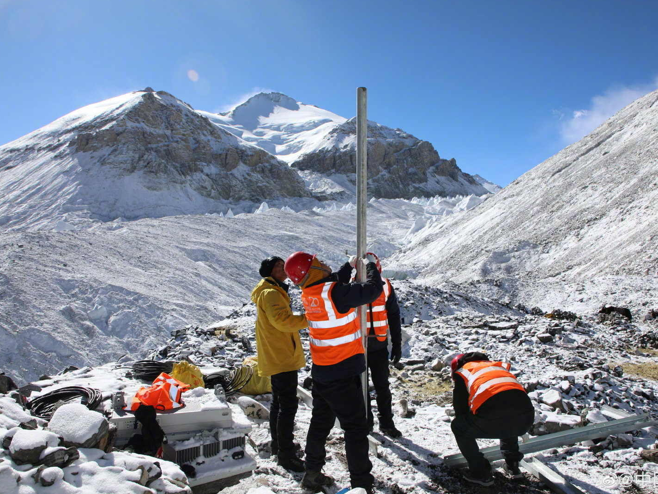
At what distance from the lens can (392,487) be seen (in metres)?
2.99

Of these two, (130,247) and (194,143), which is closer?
(130,247)

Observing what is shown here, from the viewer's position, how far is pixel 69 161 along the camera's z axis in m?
48.7

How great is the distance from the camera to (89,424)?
8.56 ft

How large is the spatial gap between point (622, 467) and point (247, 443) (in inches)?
118

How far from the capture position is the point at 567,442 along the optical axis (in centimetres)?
322

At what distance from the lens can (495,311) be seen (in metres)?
10.2

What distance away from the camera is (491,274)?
51.3 feet

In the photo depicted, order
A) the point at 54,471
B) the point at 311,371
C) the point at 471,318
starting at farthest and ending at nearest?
the point at 471,318, the point at 311,371, the point at 54,471

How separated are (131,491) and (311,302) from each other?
1.51 metres

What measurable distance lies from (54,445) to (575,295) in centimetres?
1147

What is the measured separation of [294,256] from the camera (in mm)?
2971

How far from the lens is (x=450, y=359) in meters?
6.14

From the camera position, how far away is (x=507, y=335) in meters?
7.11

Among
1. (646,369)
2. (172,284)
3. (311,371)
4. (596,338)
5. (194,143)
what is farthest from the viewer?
(194,143)

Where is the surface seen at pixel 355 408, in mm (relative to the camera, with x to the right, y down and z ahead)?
(190, 1133, 2845)

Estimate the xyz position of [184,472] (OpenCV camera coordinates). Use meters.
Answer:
(-1.04, 1.62, 2.94)

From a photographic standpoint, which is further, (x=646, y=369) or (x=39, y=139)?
(x=39, y=139)

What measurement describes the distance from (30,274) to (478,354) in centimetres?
1407

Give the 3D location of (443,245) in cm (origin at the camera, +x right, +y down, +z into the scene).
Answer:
(647, -10, 2265)

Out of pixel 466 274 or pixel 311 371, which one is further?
pixel 466 274

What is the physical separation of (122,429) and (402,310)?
23.6ft

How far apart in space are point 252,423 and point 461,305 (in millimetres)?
7805
